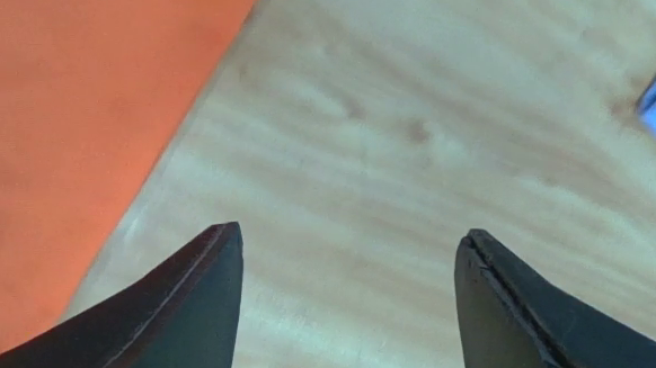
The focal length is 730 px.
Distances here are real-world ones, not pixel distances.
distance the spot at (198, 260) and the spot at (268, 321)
About 0.169 m
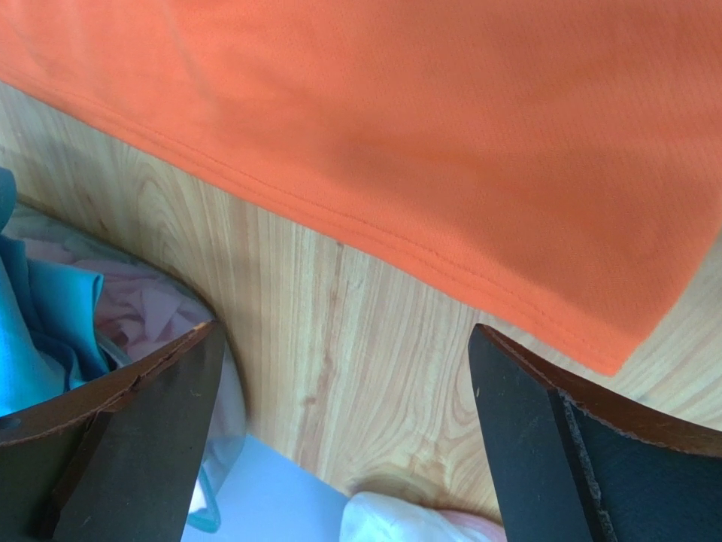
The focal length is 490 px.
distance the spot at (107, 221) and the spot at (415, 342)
About 0.233 m
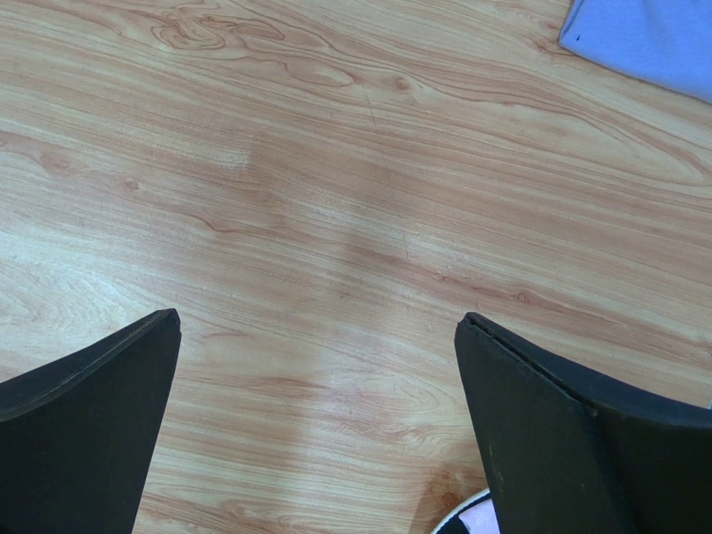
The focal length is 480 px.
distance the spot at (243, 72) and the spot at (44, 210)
About 0.153 m
